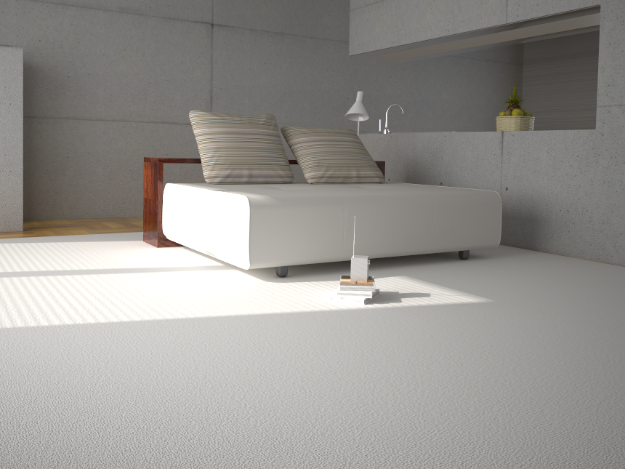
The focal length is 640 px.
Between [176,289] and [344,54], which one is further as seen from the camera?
[344,54]

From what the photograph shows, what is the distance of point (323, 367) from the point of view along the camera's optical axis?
2.42 m

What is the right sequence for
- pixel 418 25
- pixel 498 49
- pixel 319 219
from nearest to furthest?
pixel 319 219, pixel 418 25, pixel 498 49

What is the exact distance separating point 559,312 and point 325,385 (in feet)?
5.32

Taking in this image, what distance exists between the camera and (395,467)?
5.49 ft

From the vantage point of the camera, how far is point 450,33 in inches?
241

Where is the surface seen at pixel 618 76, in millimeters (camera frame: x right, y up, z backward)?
(2271, 1168, -4627)

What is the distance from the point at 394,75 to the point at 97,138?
14.0 feet

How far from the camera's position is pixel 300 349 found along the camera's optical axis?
2.63m

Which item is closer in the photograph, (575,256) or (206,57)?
(575,256)

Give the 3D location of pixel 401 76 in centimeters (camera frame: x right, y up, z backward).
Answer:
(130, 230, -918)

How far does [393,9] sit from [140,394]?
18.9 ft

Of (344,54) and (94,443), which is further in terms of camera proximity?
(344,54)

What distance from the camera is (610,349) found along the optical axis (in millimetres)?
2681

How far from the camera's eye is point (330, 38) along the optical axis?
850 centimetres

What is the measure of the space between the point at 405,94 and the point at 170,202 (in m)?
5.25

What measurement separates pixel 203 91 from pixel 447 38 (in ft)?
9.96

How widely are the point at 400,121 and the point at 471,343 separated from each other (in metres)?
6.88

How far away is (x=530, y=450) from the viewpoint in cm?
177

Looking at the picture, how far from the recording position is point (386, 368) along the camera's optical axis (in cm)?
242

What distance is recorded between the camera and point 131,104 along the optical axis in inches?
287

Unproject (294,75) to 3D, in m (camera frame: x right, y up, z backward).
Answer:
(-0.23, 2.08, -8.30)

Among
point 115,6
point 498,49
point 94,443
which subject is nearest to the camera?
point 94,443
